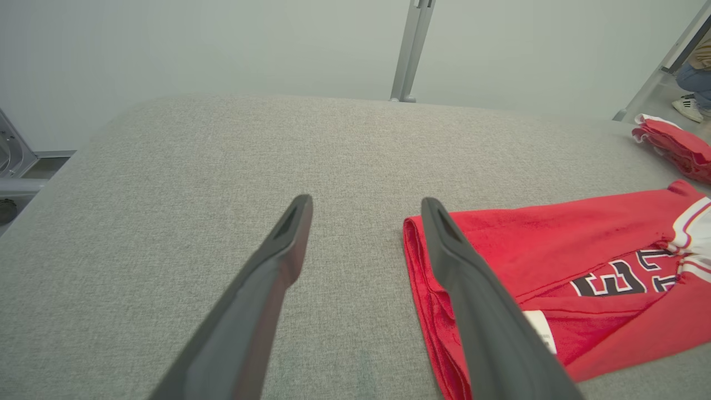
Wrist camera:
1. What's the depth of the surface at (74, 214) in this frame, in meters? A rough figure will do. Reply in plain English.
In camera coordinates, the surface at (74, 214) has a depth of 0.23 meters.
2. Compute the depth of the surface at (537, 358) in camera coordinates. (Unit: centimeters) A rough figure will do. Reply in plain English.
The surface at (537, 358) sits 5 centimeters from the camera.
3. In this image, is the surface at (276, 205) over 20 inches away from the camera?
no
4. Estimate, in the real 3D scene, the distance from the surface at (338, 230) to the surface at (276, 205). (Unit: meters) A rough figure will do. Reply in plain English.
Measured in 3D, the distance from the surface at (338, 230) to the surface at (276, 205) is 0.06 meters.
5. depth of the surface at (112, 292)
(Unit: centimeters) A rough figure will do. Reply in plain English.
Looking through the camera, the surface at (112, 292) is about 18 centimeters away.
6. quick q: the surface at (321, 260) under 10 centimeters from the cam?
no
